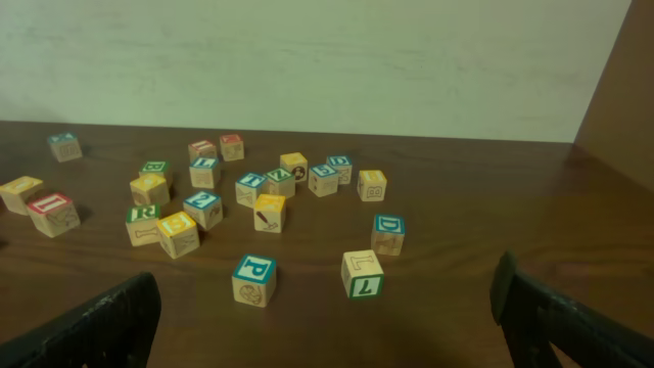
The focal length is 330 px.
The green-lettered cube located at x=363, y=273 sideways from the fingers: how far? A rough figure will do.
right by 33 mm
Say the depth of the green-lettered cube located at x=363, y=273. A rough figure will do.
286 mm
